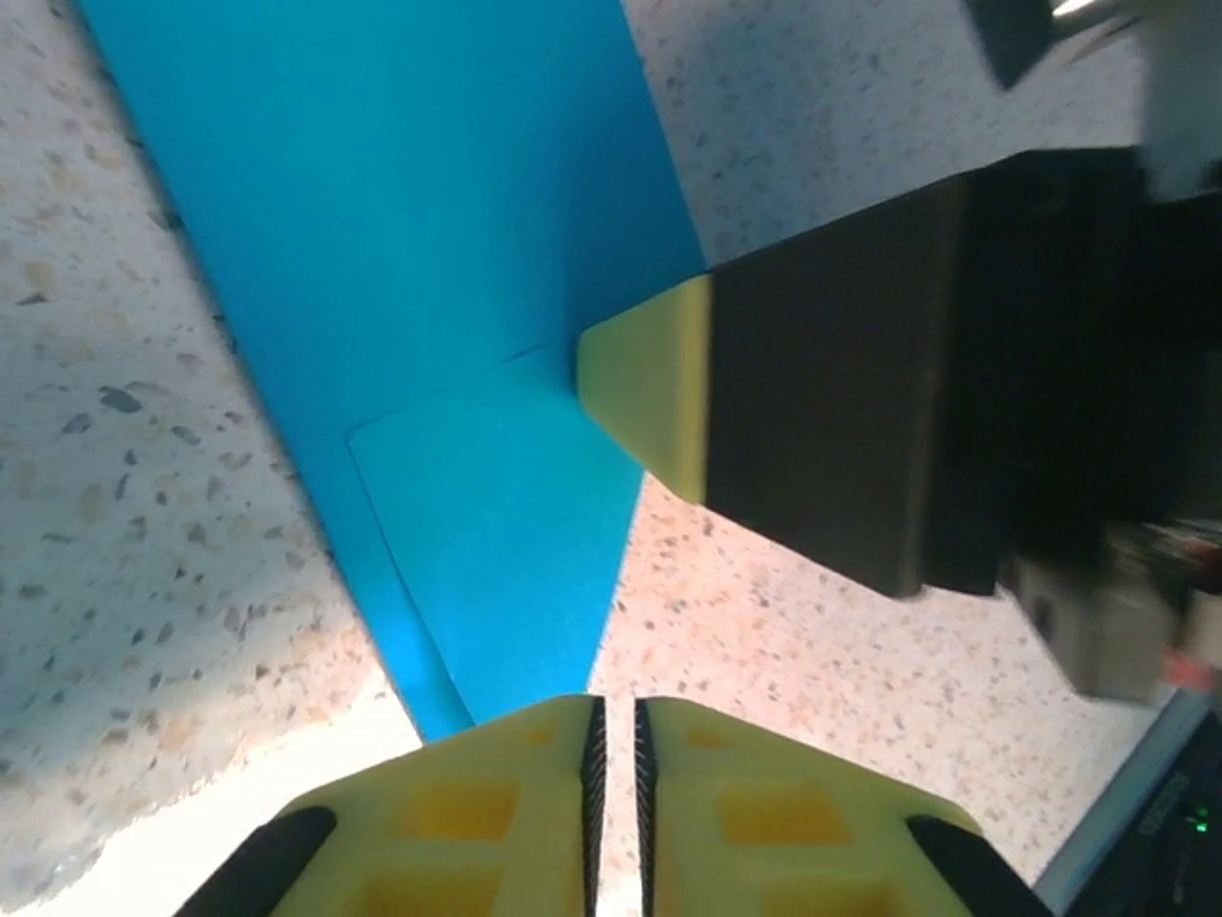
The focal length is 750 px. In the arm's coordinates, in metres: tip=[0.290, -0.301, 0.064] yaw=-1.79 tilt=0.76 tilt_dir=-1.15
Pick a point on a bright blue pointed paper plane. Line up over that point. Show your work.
Bright blue pointed paper plane: pixel (422, 190)
Spot straight below the gripper: (450, 636)
Gap right in the picture ≈ -0.004 m
Gap up in the picture ≈ 0.079 m
Picture right, in the arm's axes = (cos(yaw), sin(yaw)) = (cos(-1.79), sin(-1.79)) = (-0.217, -0.976)
Picture up, in the arm's axes = (-sin(yaw), cos(yaw)) = (0.976, -0.217)
Move = gap right × picture right + gap up × picture up = -0.004 × (-0.217, -0.976) + 0.079 × (0.976, -0.217) = (0.078, -0.013) m
Target = tip + move = (0.290, -0.301) + (0.078, -0.013) = (0.368, -0.314) m
Length of the move = √(0.078² + (-0.013)²) = 0.079 m
Lined up already (within 0.02 m)? 0.079 ≥ 0.02, so no
